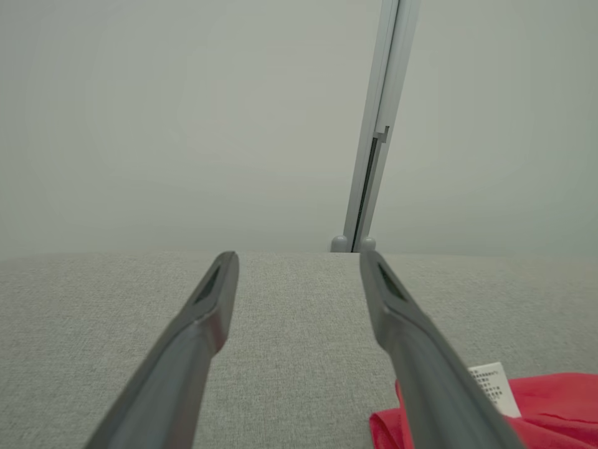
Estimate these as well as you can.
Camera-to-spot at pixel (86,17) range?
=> 538 mm
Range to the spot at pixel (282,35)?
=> 584 mm
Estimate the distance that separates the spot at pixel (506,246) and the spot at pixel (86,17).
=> 1078 mm
